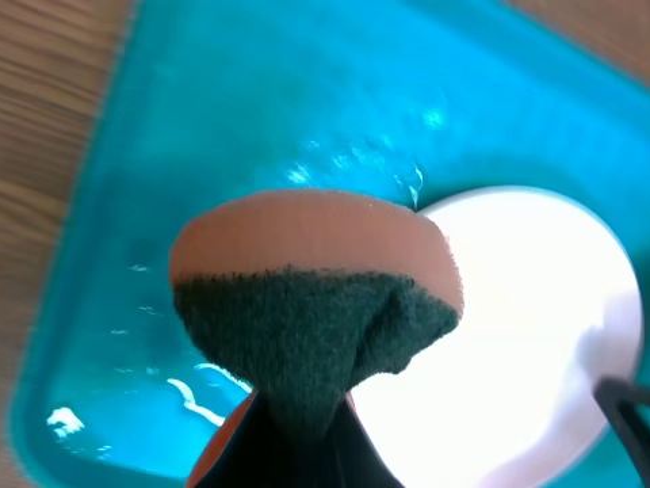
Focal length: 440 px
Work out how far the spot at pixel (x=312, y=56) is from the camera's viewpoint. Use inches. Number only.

8.2

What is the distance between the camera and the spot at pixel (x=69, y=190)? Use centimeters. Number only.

19.7

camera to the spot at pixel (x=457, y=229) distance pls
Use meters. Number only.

0.237

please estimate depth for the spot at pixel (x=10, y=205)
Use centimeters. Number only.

19.2

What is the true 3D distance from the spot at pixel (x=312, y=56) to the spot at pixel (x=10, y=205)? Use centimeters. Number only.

15.6

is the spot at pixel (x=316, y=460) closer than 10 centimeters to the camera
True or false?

True.

